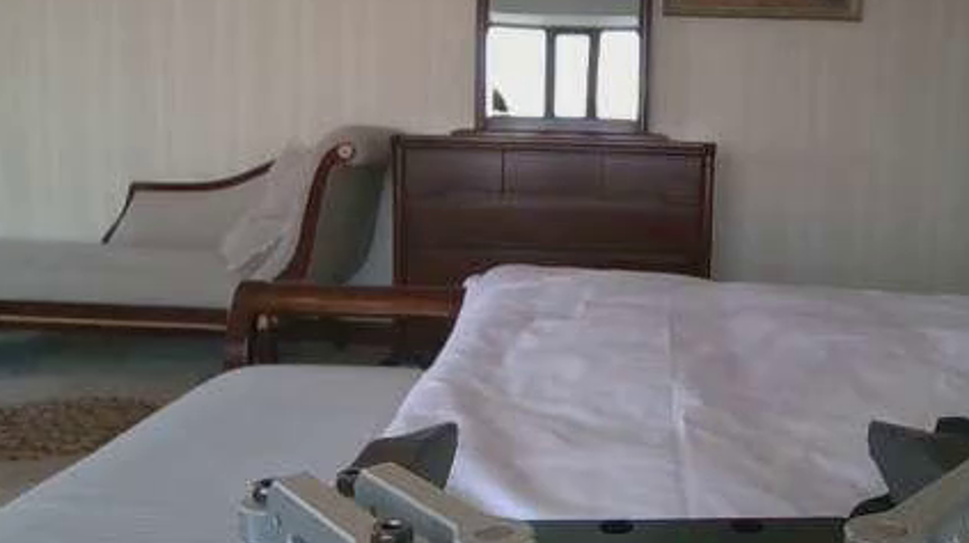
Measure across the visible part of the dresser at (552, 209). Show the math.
True size ≈ 112.5 cm
Edges: (395, 209), (711, 209)
Size in pixels = 711 - 395 = 316 px
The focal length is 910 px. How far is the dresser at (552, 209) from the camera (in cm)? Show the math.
Depth = focal length * true size / size in pixels = 910 * 112.5 / 316 = 324.0 cm
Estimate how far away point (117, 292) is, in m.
3.006
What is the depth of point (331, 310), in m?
1.764
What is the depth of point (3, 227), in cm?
370.2
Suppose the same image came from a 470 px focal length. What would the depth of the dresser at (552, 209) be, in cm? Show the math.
Depth = focal length * true size / size in pixels = 470 * 112.5 / 316 = 167.3 cm
